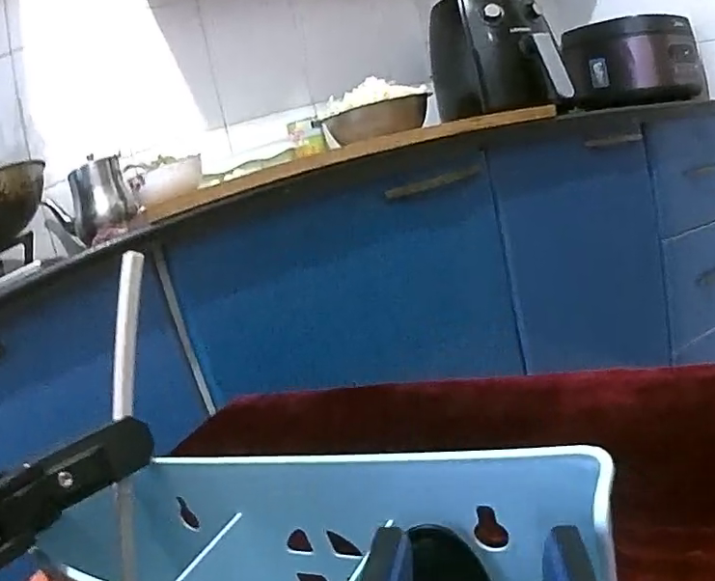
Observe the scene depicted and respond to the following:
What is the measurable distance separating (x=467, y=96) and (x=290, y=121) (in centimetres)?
36.8

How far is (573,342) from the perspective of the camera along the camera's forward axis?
93.7 centimetres

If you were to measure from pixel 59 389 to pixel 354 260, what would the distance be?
1.283ft

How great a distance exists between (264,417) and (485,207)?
0.481m

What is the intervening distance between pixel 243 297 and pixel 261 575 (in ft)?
1.703

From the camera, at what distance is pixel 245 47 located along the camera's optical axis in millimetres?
1159

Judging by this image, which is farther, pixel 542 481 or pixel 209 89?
pixel 209 89

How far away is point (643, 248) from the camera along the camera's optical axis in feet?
3.280

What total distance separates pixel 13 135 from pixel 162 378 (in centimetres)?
68.3

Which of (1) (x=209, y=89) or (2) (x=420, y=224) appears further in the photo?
(1) (x=209, y=89)

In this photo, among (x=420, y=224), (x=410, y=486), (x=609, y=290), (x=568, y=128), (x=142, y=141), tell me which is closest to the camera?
(x=410, y=486)

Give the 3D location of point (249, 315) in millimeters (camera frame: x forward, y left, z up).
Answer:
(697, 129, -26)

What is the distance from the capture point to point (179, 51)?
110.3 cm

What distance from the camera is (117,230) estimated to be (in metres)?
0.966

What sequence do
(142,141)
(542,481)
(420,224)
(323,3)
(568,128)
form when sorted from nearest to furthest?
(542,481) < (420,224) < (568,128) < (142,141) < (323,3)

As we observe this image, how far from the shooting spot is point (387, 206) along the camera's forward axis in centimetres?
76.5

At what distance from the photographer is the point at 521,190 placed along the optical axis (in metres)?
0.860

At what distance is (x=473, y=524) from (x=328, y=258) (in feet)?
1.968

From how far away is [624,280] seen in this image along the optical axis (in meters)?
0.982

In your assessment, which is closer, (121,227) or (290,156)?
(121,227)

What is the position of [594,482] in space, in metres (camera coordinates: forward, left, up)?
(0.125, -0.055, -0.044)

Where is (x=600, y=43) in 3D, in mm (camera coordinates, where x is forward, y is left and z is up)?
(1128, -490, 555)

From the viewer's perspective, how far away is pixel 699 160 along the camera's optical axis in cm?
106.0
